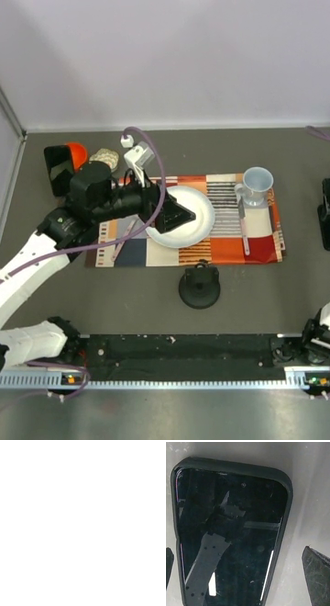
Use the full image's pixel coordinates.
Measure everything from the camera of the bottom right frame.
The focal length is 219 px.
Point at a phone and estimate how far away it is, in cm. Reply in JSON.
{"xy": [229, 555], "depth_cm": 16.2}
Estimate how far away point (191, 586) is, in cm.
18.8
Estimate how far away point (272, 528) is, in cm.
14.4
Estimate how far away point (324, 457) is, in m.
0.12
